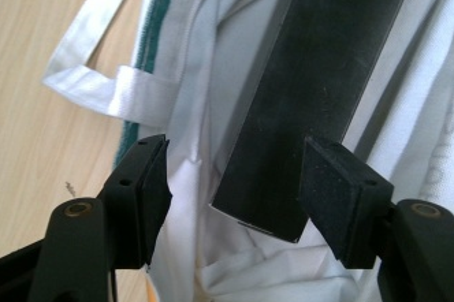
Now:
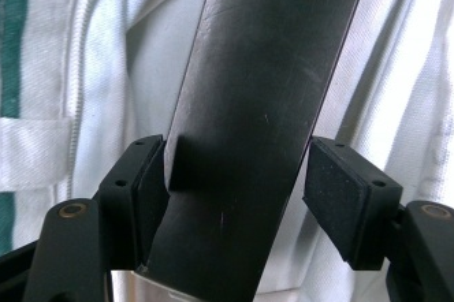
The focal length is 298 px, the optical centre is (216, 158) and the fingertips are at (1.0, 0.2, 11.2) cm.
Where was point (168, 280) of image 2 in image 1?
[233, 209]
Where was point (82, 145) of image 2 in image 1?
[178, 105]
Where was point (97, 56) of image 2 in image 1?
[197, 42]
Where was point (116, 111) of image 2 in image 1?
[204, 83]
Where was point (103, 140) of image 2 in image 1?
[193, 103]
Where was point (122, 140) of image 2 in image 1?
[205, 105]
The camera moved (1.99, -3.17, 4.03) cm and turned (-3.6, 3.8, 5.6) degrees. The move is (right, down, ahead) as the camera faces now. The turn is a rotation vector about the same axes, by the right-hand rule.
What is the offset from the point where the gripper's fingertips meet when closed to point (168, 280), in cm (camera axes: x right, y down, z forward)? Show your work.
Match in image 1: (233, 209)
Lens distortion: small
With the camera's turn undone = (233, 209) rotated by (3.6, -3.8, -5.6) degrees = (217, 189)
Parallax in y = 189 − 280 = -91 px
Pixels from centre = 189 − 158 = 31 px
Depth = (focal length × move down − pixels from centre × move ahead) / parallax = (298 × (-3.17) − 31 × 4.03) / (-91) = (-944.66 − 124.93) / (-91) = -1069.59 / (-91) = 11.8 cm
Right of the camera = (x − centre x) × depth / focal length = (168 − 216) × 11.8 / 298 = -1.9 cm
Down from the camera = (y − centre y) × depth / focal length = (280 − 158) × 11.8 / 298 = 4.8 cm
Offset = (right, down, depth) − fingertips = (-1.9, 4.8, 11.8) − (1.0, 0.2, 11.2) = (-2.9, 4.6, 0.6) cm
Between the fingers? no
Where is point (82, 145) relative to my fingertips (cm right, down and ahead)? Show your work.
Match in image 1: (178, 105)
Lens distortion: small
With the camera's turn undone = (178, 105) rotated by (3.6, -3.8, -5.6) degrees = (151, 90)
Parallax in x = 151 − 82 = 69 px
Pixels from centre = 151 − 216 = -65 px
Depth = (focal length × move right − pixels from centre × move ahead) / parallax = (298 × 1.99 − (-65) × 4.03) / 69 = (593.02 − (-261.95)) / 69 = 854.97 / 69 = 12.4 cm
Right of the camera = (x − centre x) × depth / focal length = (82 − 216) × 12.4 / 298 = -5.6 cm
Down from the camera = (y − centre y) × depth / focal length = (145 − 158) × 12.4 / 298 = -0.5 cm
Offset = (right, down, depth) − fingertips = (-5.6, -0.5, 12.4) − (1.0, 0.2, 11.2) = (-6.6, -0.7, 1.2) cm
Between the fingers? no
